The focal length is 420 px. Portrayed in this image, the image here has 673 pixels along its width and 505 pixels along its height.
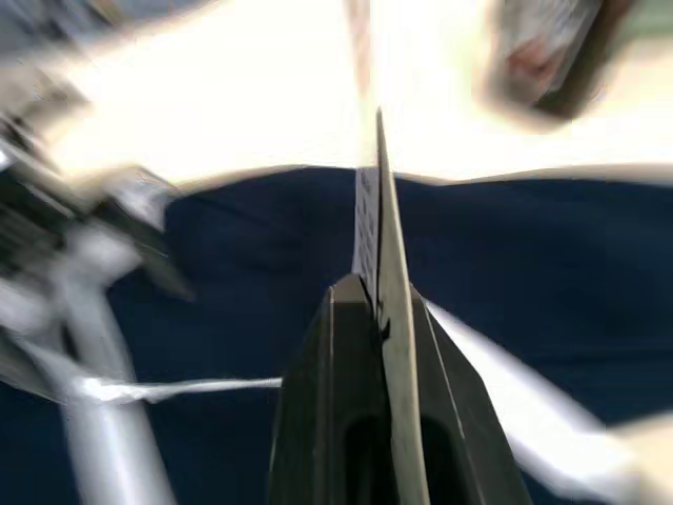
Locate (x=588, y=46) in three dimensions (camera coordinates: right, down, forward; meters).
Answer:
(0.151, -0.121, 0.241)

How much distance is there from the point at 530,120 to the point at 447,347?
272mm

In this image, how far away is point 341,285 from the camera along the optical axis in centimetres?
8.7

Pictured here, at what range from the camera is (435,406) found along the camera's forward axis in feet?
0.195

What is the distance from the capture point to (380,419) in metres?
0.060

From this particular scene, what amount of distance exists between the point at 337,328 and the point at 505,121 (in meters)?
0.284

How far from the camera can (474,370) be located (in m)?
0.067

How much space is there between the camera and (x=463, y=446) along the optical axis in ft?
0.185

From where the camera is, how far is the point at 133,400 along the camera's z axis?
0.188 metres

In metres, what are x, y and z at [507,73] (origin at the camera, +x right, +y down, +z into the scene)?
(0.123, -0.125, 0.286)

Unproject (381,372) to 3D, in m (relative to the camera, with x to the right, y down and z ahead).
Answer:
(0.008, 0.019, 0.065)

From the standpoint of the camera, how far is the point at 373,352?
6.8cm

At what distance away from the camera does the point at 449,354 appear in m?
0.068

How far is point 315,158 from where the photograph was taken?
307 mm
